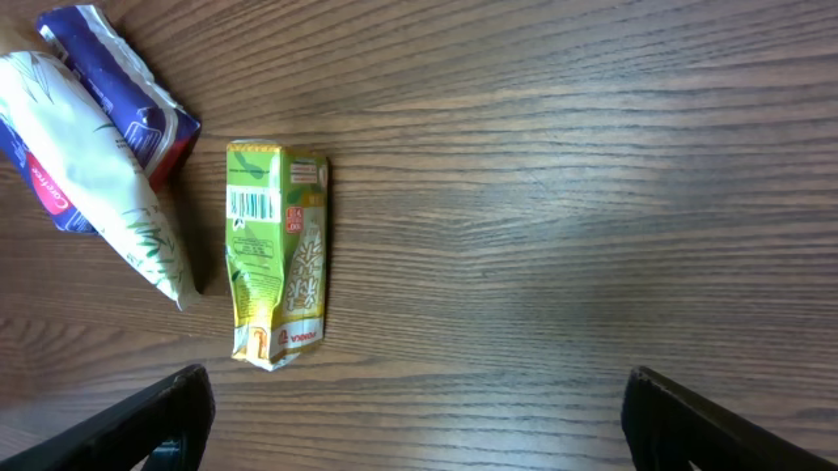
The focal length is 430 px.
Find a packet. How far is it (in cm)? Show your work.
Position in the image: (278, 175)
Opposite edges: (274, 369), (277, 144)
Apparent span = √((277 − 274)² + (369 − 144)²) = 225 px
Physical span ≈ 13.4 cm
Depth = focal length × physical span ÷ apparent span = 430 × 13.4 ÷ 225 = 25.6 cm
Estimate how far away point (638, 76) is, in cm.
21.6
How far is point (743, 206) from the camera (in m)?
0.20
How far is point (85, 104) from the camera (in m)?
0.28
